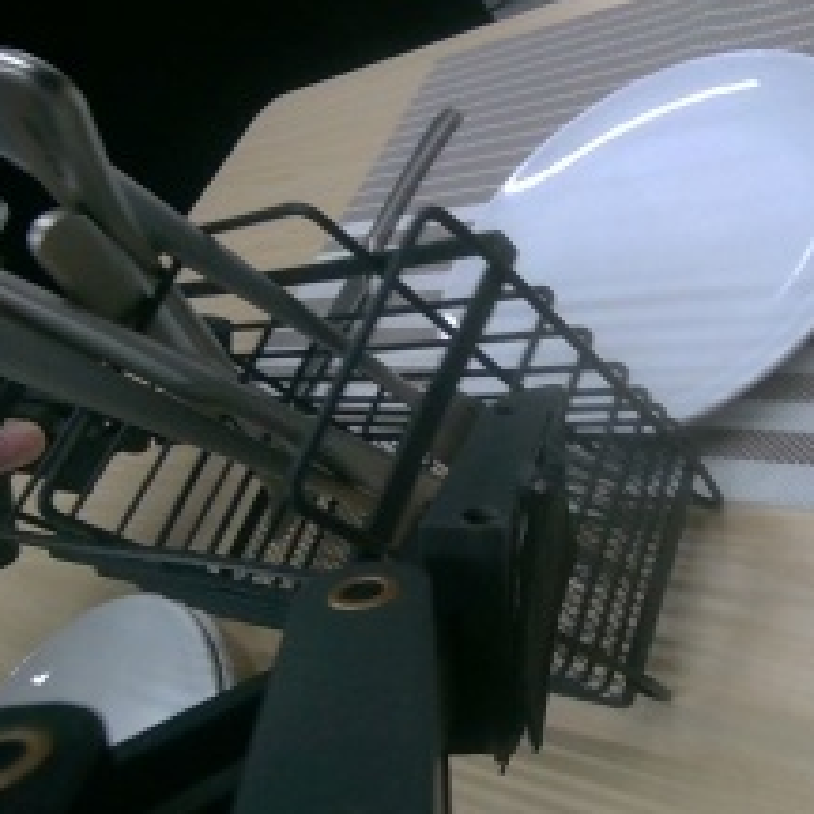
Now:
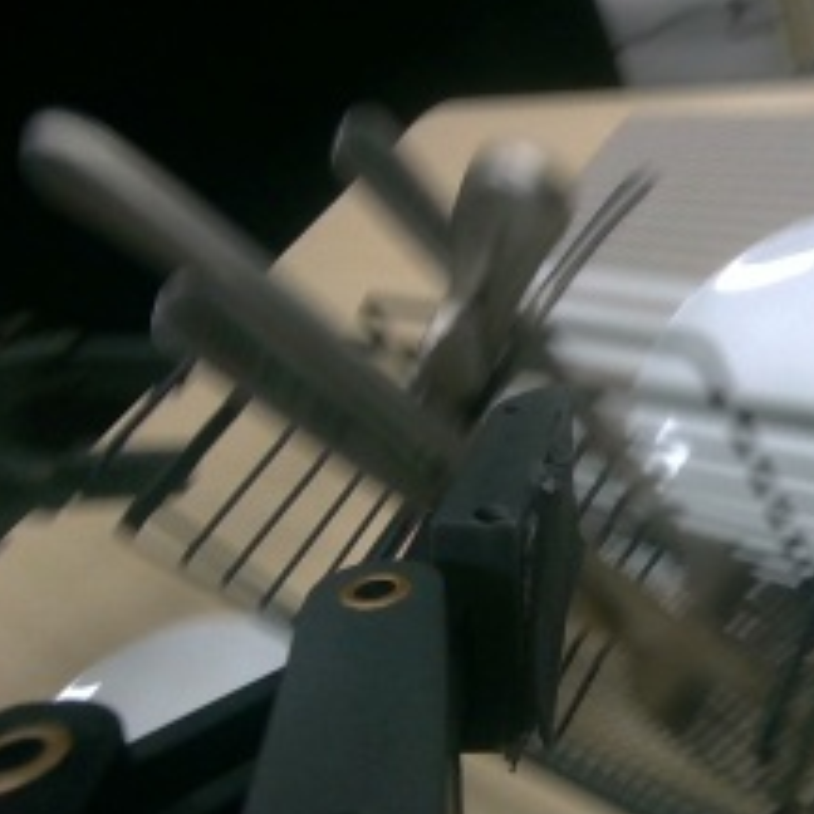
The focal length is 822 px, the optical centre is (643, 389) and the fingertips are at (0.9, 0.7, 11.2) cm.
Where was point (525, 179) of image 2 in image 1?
[18, 67]
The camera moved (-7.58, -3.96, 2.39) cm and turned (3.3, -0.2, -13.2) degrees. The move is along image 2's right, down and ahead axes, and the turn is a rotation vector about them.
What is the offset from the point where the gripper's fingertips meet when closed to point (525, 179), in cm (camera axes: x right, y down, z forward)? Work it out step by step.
Match in image 1: (18, 67)
Lens distortion: small
Without the rotation = (18, 67) rotated by (-3.3, 0.2, 13.2) degrees = (120, -8)
Disparity in x = 120 − 525 = -405 px
Pixels from centre = 120 − 643 = -523 px
Depth = (focal length × move right − pixels from centre × move ahead) ÷ disparity = (822 × (-7.58) − (-523) × 2.39) ÷ (-405) = (-6230.76 − (-1249.97)) ÷ (-405) = -4980.79 ÷ (-405) = 12.3 cm
Right of the camera = (x − centre x) × depth ÷ focal length = (525 − 643) × 12.3 ÷ 822 = -1.8 cm
Down from the camera = (y − centre y) × depth ÷ focal length = (179 − 389) × 12.3 ÷ 822 = -3.1 cm
Offset = (right, down, depth) − fingertips = (-1.8, -3.1, 12.3) − (0.9, 0.7, 11.2) = (-2.7, -3.8, 1.1) cm
Between the fingers? no
